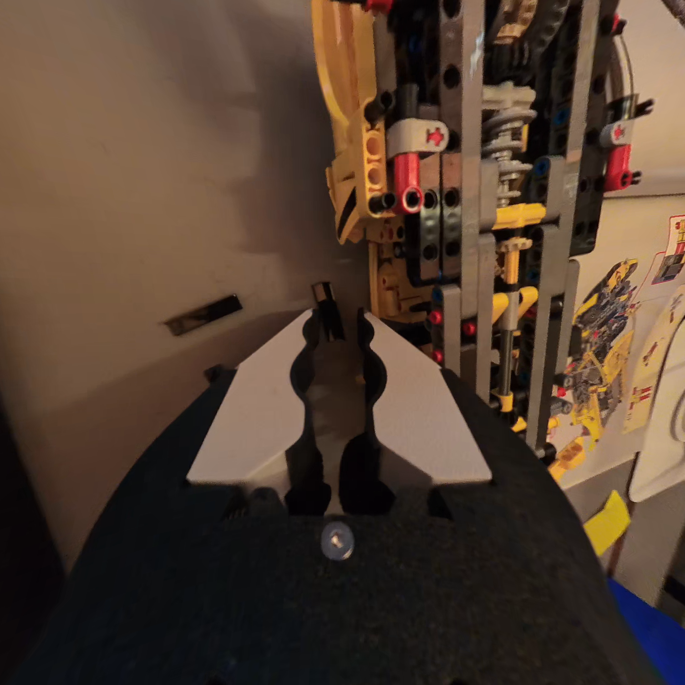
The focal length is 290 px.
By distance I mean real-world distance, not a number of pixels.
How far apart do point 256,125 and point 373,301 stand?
0.095m

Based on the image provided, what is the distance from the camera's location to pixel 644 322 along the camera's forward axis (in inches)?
9.63

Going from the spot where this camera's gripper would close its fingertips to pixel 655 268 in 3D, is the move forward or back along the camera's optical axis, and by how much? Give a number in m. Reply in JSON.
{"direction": "forward", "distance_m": 0.057}

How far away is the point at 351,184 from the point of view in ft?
0.331

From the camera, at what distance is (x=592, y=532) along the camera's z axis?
322 millimetres

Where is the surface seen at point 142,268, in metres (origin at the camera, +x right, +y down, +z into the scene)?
(-0.086, -0.032, 0.123)

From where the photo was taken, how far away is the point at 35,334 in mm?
116

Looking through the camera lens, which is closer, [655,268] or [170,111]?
[170,111]

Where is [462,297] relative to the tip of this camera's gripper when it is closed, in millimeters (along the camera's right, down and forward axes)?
(46, -2, -45)

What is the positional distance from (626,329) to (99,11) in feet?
1.203

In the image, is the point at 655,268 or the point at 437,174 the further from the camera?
the point at 655,268

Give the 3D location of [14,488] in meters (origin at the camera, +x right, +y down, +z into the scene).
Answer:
(-0.137, 0.061, 0.120)

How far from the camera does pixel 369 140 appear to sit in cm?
8.6

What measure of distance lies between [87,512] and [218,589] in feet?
0.483

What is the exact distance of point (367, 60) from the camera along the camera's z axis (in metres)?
0.091

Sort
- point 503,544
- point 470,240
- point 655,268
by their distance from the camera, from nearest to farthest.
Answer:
point 503,544, point 470,240, point 655,268

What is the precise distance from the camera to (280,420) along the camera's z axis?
77 mm

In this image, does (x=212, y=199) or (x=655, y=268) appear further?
(x=655, y=268)

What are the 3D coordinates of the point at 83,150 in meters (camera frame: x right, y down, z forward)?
(-0.098, -0.073, 0.108)

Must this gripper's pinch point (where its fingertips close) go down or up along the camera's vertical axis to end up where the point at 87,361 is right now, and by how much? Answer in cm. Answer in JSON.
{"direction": "down", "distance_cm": 2.4}

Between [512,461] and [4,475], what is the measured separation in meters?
0.186

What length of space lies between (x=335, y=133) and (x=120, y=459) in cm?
17.1

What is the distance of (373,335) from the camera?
0.115 m

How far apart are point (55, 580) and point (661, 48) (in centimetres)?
39.5

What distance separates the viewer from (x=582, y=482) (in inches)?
11.49

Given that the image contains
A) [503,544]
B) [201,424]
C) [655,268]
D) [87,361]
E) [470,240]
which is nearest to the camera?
[503,544]

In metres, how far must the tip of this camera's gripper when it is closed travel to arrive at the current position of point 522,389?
0.096
